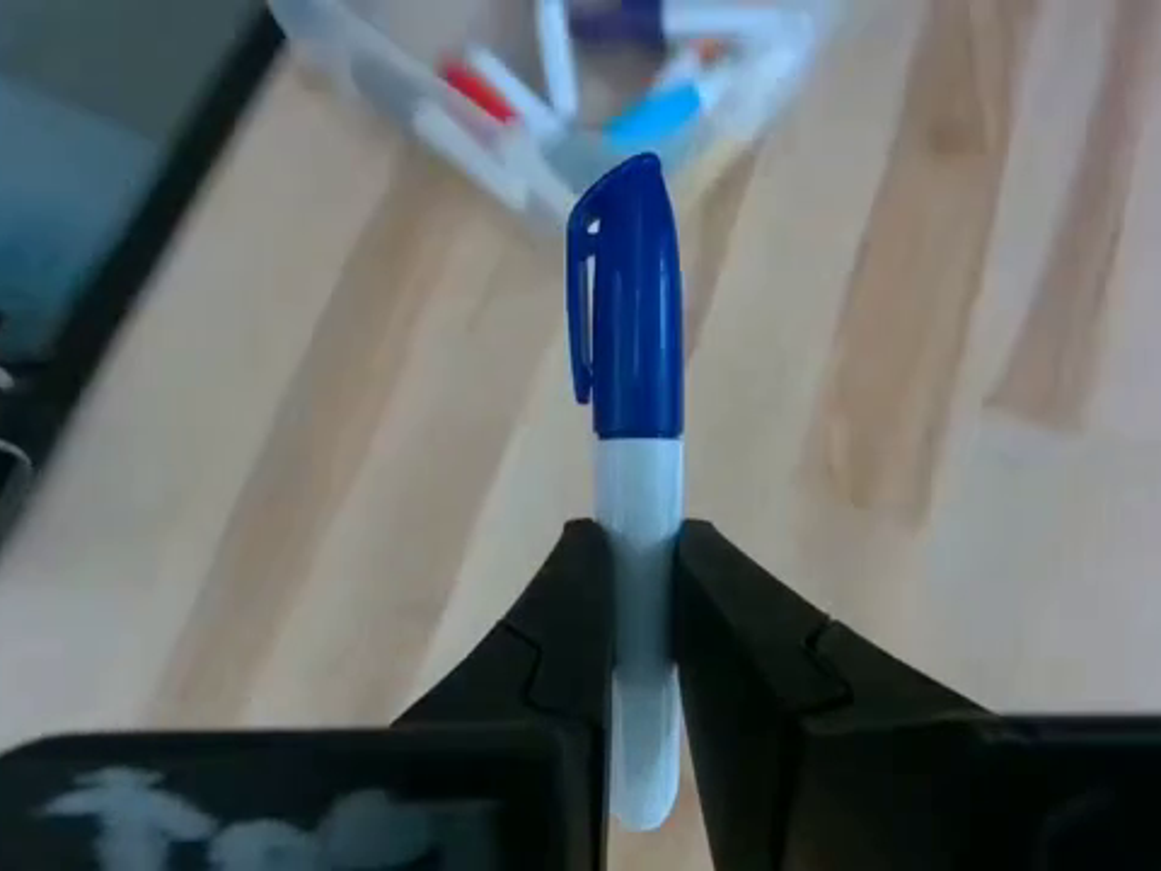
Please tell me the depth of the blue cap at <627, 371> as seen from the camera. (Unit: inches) 4.1 inches
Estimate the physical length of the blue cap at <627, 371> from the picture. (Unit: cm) 3.8 centimeters
